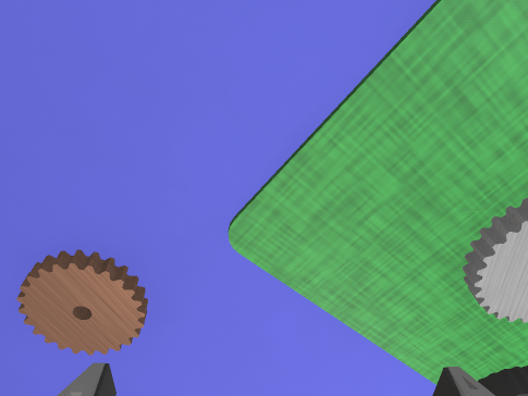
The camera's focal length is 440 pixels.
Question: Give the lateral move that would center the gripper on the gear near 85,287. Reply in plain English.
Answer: For the fingers to line up with the gear near 85,287, the hand should shift 7.7 centimeters left.

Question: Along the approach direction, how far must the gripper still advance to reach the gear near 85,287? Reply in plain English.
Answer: Counting only the direction the gripper points, the gear near 85,287 is ahead of the jaw tips by 4.4 centimeters.

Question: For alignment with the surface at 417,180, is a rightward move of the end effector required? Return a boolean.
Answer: True

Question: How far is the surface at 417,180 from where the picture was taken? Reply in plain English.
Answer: The distance between the lens and the surface at 417,180 is 16.5 centimeters.

